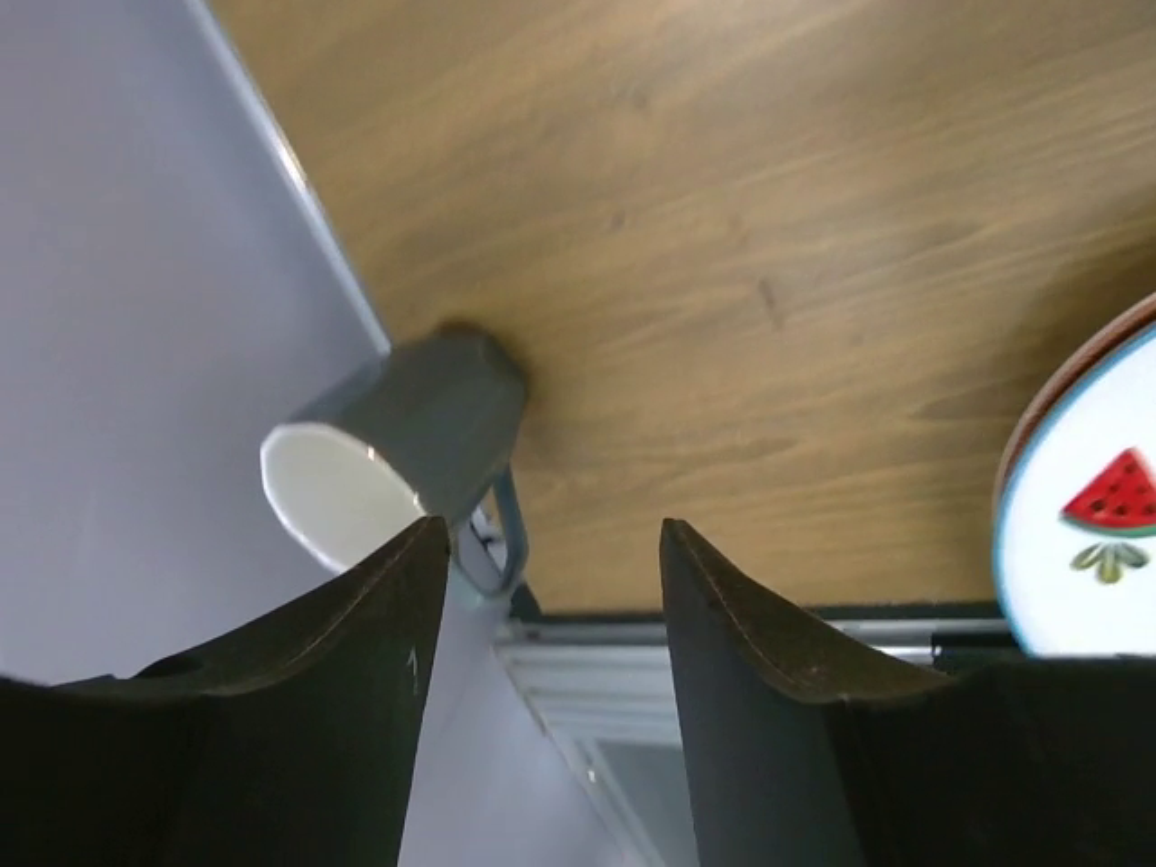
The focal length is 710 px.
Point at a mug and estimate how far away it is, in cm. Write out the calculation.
Pixel: (410, 441)
Edges: (261, 461), (508, 461)
Size in the image = 508 - 261 = 247 px
True size: about 10.4 cm
Distance from the camera = focal length * true size / size in the image = 710 * 10.4 / 247 = 29.9 cm
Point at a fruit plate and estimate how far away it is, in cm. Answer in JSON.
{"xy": [1077, 504], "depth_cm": 25.1}
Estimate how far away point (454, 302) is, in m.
0.35
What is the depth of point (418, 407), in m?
0.29
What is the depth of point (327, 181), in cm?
34.0
